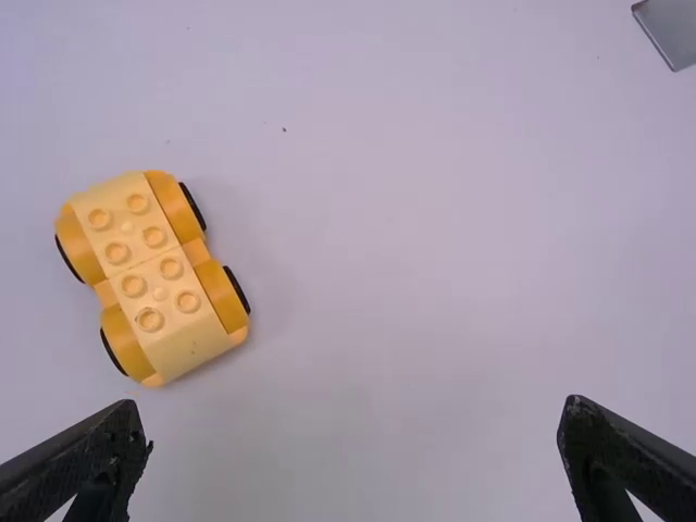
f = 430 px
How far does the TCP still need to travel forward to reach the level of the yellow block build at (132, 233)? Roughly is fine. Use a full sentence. The forward offset of the yellow block build from the gripper's fingertips along the gripper's pointing direction is 9 cm.
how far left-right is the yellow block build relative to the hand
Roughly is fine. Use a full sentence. Measured left/right from the fingertips, the yellow block build sits 9 cm left.
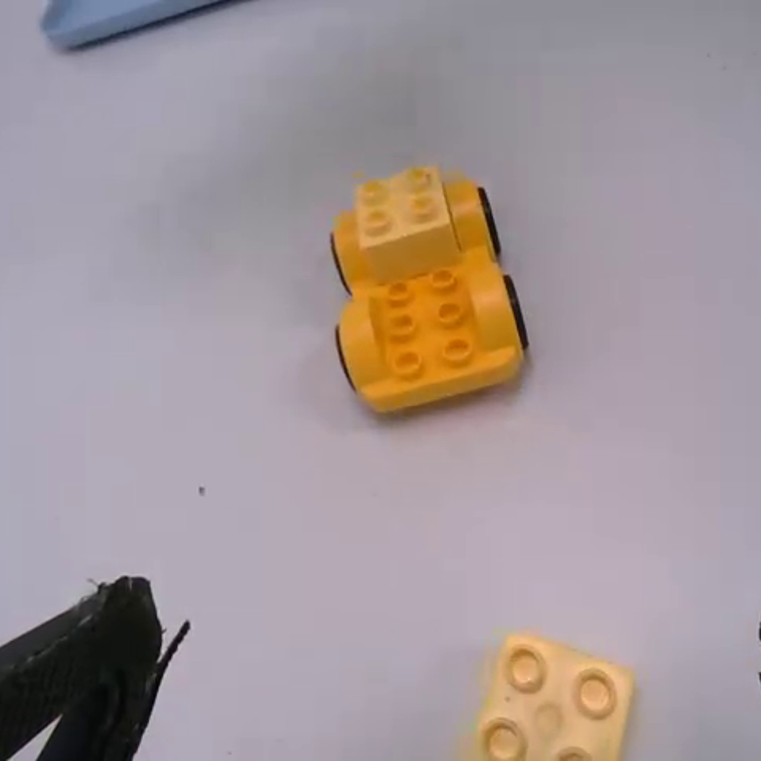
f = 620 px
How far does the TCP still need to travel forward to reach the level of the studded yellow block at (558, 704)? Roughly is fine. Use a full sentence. The forward offset of the studded yellow block at (558, 704) from the gripper's fingertips along the gripper's pointing direction is 2 cm.
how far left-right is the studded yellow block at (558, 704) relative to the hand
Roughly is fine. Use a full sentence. Measured left/right from the fingertips, the studded yellow block at (558, 704) sits 2 cm right.
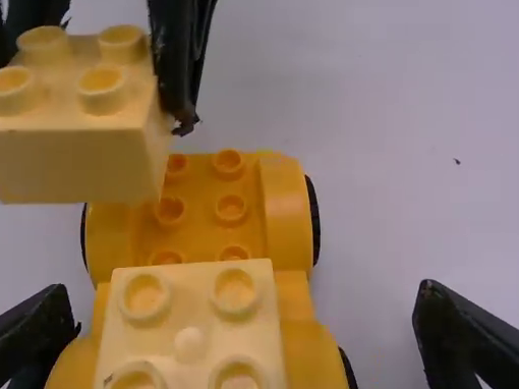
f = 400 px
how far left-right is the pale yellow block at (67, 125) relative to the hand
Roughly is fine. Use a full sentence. Measured left/right from the fingertips, the pale yellow block at (67, 125) sits 3 cm left.
